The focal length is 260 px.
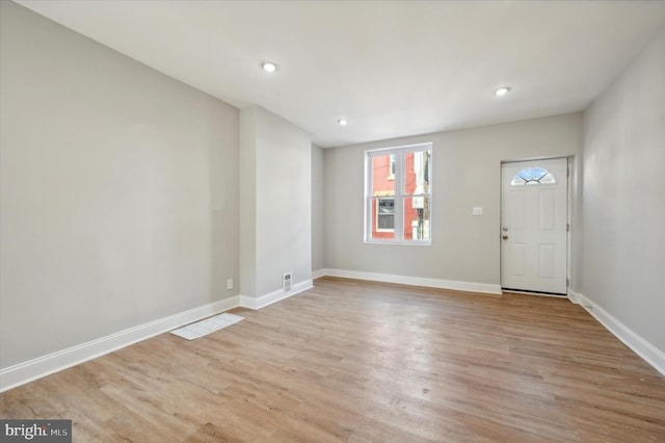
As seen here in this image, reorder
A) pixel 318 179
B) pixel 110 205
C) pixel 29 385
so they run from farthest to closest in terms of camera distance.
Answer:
pixel 318 179 > pixel 110 205 > pixel 29 385

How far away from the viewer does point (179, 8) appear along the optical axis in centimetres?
190

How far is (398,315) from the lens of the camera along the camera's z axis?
3.28m

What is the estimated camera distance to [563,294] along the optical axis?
4.04 meters

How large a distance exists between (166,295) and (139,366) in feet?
2.66

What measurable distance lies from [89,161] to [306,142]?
9.51 feet

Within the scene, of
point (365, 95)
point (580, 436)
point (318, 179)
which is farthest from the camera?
point (318, 179)

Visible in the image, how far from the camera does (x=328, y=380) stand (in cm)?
196

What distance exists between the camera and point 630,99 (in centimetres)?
256

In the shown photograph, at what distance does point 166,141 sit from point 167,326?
1971 millimetres

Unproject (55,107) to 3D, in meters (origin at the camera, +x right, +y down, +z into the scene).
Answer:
(-2.18, -0.90, 2.07)

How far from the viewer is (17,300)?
1.88m

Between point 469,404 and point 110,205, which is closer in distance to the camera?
point 469,404

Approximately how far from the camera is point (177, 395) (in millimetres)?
1782

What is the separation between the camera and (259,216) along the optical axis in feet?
11.7

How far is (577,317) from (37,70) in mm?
5834

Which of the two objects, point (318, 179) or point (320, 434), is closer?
point (320, 434)

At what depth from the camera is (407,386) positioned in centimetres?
188

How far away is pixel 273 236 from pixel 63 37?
2733 mm

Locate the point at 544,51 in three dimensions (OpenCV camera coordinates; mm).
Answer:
(1911, -1528, 2357)

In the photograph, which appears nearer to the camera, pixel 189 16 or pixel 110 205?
pixel 189 16

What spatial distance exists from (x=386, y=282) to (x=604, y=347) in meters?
2.98

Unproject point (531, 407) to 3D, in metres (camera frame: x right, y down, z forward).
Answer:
(1.27, 1.19, 1.67)
